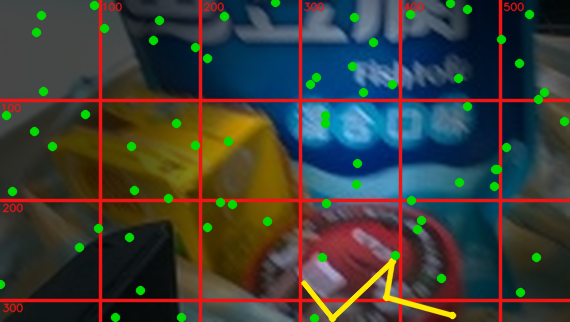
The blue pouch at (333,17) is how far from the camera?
About 21.2 centimetres.
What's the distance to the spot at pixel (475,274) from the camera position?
About 25.8 centimetres.
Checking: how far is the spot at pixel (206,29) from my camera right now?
About 23.0 centimetres.
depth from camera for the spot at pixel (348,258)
About 19.9 centimetres.
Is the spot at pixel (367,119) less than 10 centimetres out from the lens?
No.
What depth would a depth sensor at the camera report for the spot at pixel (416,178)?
About 22.0 centimetres.
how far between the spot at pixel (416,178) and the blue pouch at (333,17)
About 5.8 centimetres.
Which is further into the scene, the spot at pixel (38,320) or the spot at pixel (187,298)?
The spot at pixel (187,298).
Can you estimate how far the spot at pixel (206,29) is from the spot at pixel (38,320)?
About 16.7 centimetres.
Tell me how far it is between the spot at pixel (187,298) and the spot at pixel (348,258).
About 4.8 centimetres.
